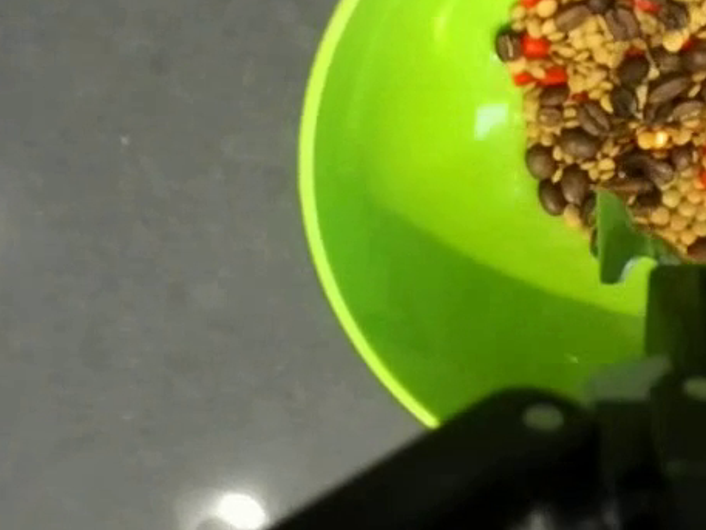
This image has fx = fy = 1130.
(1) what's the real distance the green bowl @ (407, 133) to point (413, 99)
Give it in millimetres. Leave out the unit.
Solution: 10
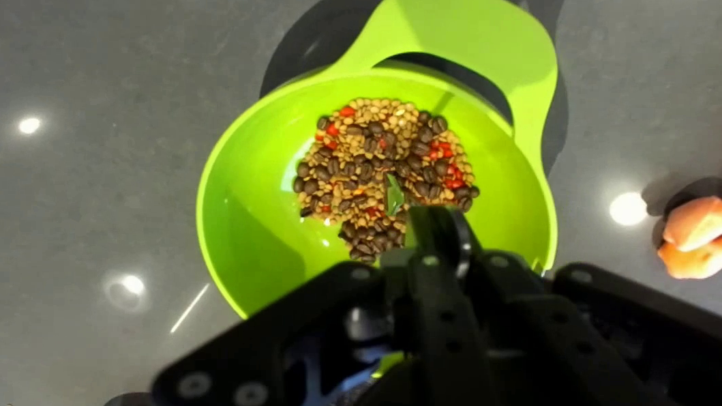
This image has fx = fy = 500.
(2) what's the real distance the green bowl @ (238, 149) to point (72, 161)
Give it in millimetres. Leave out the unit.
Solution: 173
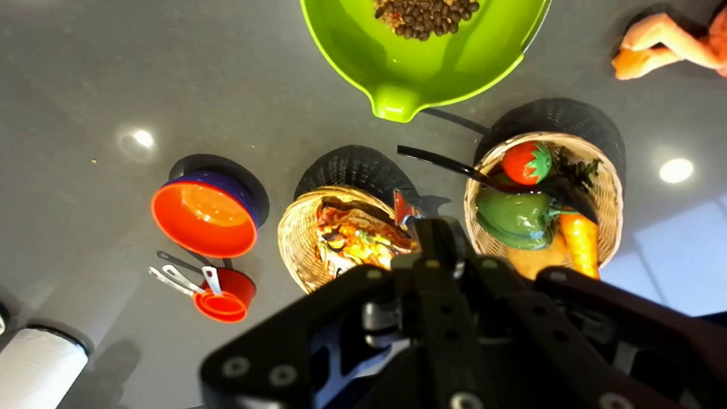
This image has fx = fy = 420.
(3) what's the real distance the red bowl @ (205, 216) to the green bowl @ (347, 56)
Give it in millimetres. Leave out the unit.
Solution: 344
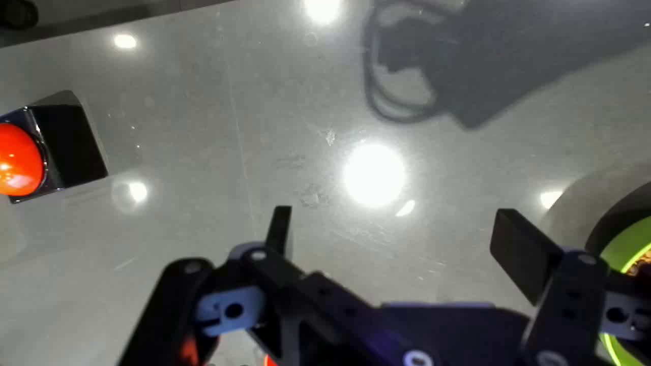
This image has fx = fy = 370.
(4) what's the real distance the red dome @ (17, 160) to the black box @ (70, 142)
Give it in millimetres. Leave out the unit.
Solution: 69
